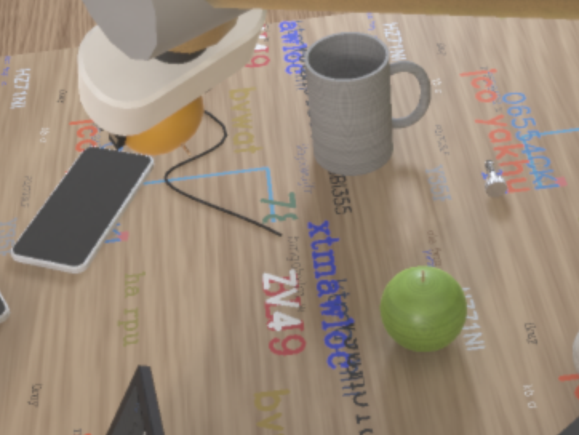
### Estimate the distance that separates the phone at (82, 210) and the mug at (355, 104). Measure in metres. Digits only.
0.26

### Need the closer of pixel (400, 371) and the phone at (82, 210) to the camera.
pixel (400, 371)

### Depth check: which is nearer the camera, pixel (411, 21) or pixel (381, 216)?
pixel (381, 216)

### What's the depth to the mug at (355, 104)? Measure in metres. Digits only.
1.05

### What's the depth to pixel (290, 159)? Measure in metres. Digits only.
1.13

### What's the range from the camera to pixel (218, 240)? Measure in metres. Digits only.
1.05

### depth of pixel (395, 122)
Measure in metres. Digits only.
1.11

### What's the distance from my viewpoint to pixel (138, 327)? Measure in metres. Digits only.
0.99

